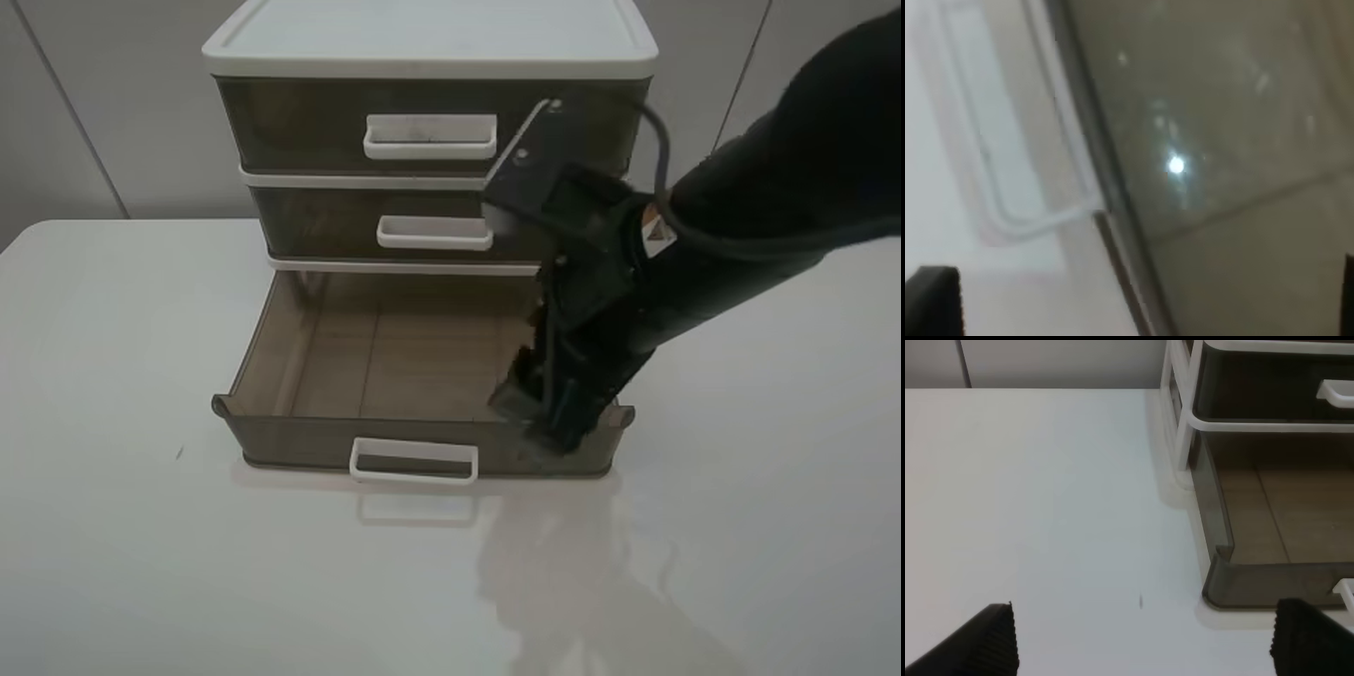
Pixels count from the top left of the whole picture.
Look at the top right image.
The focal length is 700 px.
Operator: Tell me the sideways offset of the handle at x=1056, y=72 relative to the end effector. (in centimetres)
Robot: Around 3.2 centimetres left.
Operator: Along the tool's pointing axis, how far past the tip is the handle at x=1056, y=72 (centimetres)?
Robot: About 16.4 centimetres along the axis.
